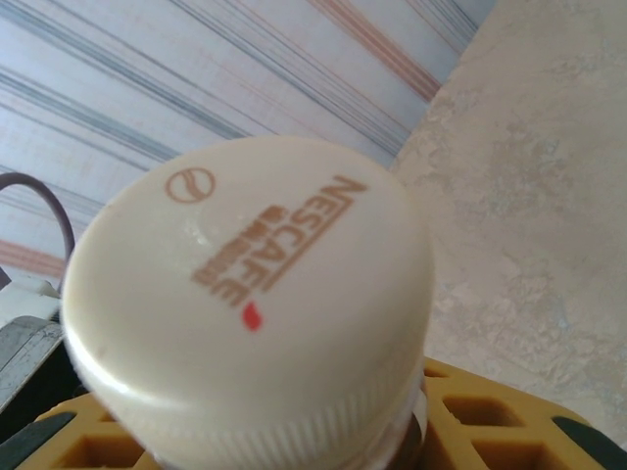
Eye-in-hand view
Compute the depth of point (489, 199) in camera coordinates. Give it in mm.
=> 432 mm
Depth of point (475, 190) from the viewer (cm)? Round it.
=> 45 cm
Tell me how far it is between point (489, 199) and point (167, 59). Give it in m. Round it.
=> 0.43 m
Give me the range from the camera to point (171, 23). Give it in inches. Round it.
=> 19 in
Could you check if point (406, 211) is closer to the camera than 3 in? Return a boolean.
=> true
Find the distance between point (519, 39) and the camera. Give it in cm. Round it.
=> 48 cm
